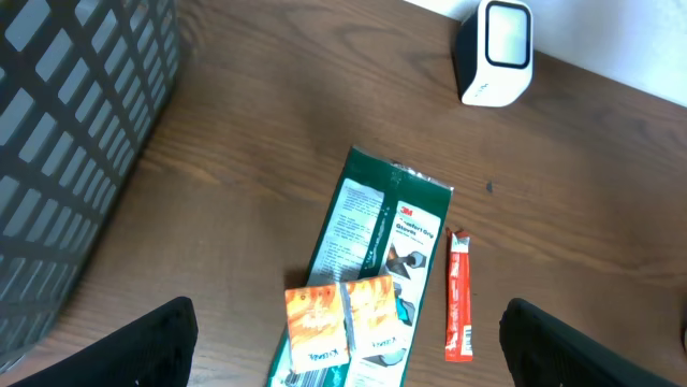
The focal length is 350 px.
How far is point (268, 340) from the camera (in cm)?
35.3
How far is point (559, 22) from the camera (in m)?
0.523
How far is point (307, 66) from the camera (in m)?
0.456
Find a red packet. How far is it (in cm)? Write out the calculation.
Pixel: (458, 324)
Edge pixels: (459, 230), (459, 361)
Span in the image = 361 - 230 = 131 px
Physical span ≈ 15.0 cm
Distance = focal length · physical span / span in the image = 350 · 15.0 / 131 = 40.1 cm
